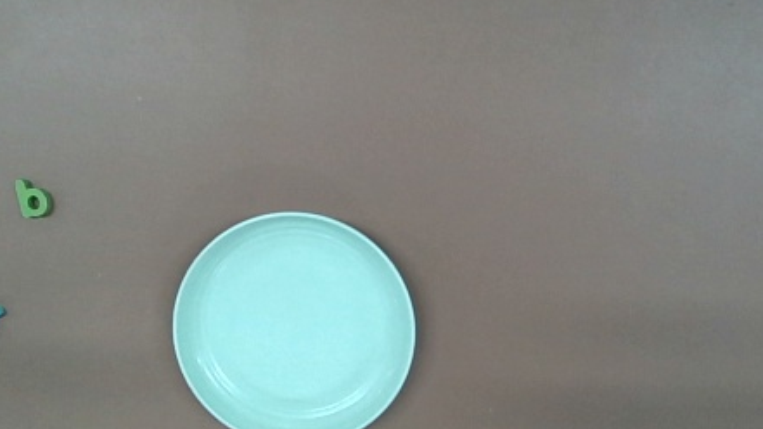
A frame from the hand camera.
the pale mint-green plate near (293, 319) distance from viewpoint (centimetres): 56.7
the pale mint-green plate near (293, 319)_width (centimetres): 19.7
